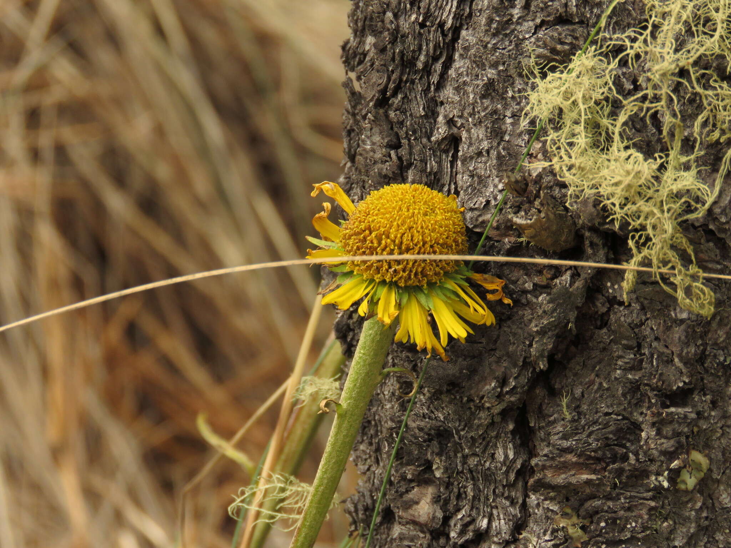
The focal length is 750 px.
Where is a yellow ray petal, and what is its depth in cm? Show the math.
Position in the image: (417, 328)
Edges: (404, 305), (445, 361)
Size in pixels = √((445 - 404)² + (361 - 305)²) = 69 px
True size ≈ 1.3 cm
Distance from the camera = focal length × true size / size in pixels = 750 × 1.3 / 69 = 14.1 cm
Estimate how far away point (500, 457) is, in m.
0.159
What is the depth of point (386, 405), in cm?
17.2
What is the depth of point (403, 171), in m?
0.172
